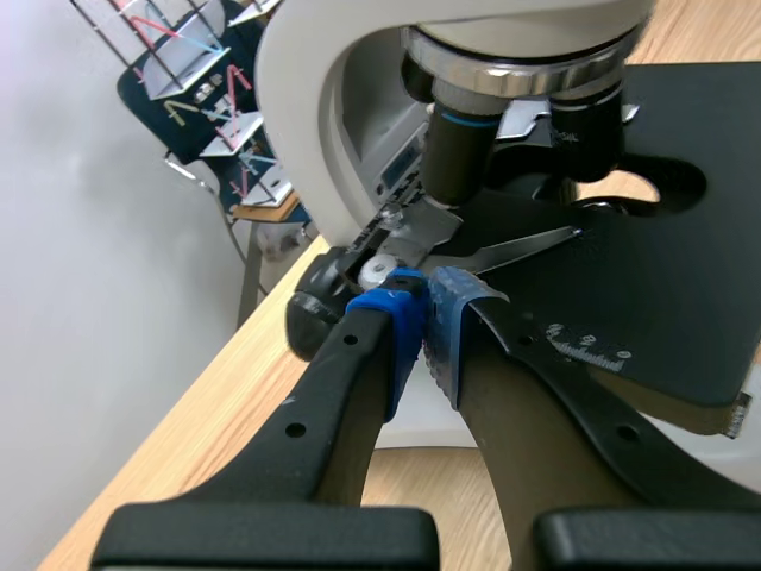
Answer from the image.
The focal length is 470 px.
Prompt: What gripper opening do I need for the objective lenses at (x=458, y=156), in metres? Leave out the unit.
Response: 0.020

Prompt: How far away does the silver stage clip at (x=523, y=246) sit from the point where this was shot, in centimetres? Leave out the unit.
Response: 15.6

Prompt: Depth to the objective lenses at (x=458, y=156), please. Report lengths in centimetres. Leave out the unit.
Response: 14.2

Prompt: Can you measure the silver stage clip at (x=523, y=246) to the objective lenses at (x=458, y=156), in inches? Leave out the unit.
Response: 1.5

